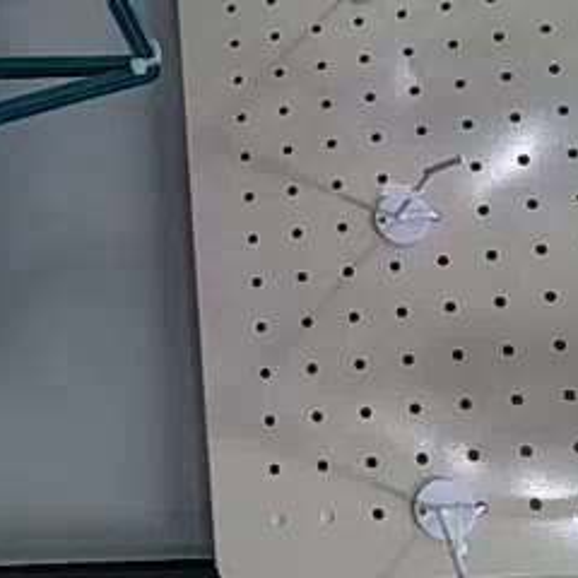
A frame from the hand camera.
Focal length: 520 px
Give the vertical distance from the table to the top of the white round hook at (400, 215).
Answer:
0.061m
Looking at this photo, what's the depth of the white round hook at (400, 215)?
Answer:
0.325m
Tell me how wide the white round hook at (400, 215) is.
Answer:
0.036m
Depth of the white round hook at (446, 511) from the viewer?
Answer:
0.292m
